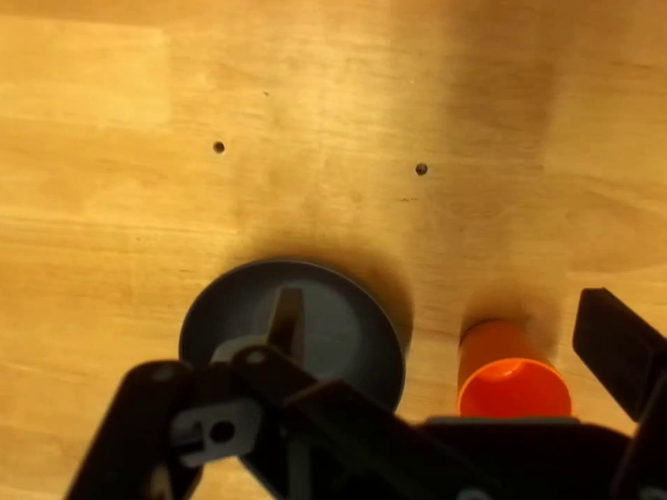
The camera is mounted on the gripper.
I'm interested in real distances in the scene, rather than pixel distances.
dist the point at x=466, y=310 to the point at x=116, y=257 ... 0.301 m
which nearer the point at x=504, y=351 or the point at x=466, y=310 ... the point at x=504, y=351
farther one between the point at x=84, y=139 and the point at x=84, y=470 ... the point at x=84, y=139
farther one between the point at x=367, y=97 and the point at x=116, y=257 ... the point at x=116, y=257
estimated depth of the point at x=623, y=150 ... 0.363 m
